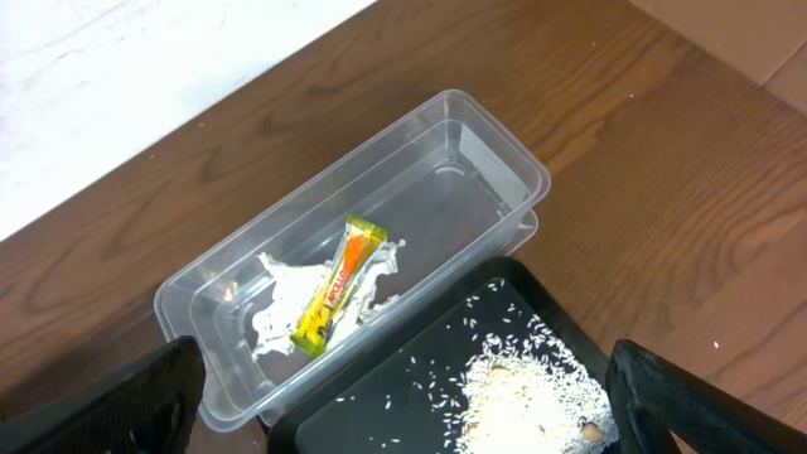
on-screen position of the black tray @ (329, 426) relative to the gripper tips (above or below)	Below.
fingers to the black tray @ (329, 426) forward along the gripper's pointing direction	7in.
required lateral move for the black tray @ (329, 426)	Left.
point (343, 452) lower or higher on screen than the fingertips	Lower.
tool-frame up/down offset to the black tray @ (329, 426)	Down: 10in.
